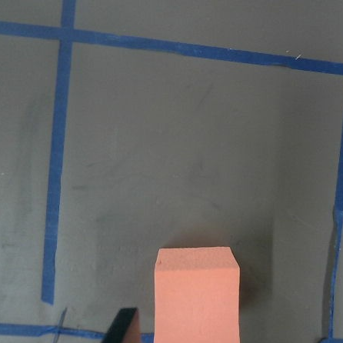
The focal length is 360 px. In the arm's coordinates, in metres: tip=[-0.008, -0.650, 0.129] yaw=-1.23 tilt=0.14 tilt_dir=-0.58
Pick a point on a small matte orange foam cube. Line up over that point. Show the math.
Small matte orange foam cube: at (197, 304)
Going straight down, the gripper lands at: (224, 268)
Gap right in the image ≈ -0.018 m
Gap up in the image ≈ -0.023 m
Image right, in the arm's axes = (cos(yaw), sin(yaw)) = (cos(-1.23), sin(-1.23)) = (0.334, -0.942)
Image up, in the arm's axes = (-sin(yaw), cos(yaw)) = (0.942, 0.334)
Move = gap right · image right + gap up · image up = -0.018 · (0.334, -0.942) + (-0.023) · (0.942, 0.334) = (-0.028, 0.009) m
Goal = tip + move = (-0.008, -0.650) + (-0.028, 0.009) = (-0.036, -0.641) m
Distance to move = √((-0.028)² + 0.009²) = 0.029 m
Already lined up (within 0.02 m)? 0.029 ≥ 0.02, so no
